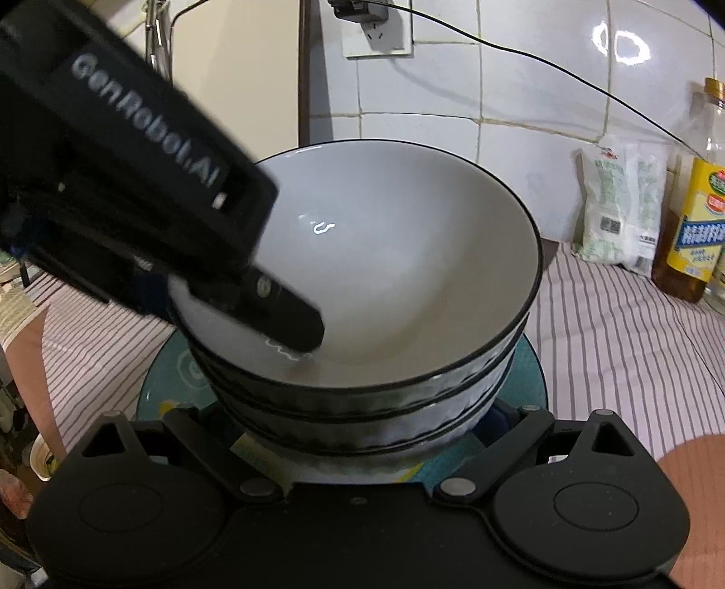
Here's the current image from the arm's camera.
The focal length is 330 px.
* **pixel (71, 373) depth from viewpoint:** 25.1 cm
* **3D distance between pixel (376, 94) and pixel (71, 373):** 47.5 cm
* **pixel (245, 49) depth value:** 32.4 cm
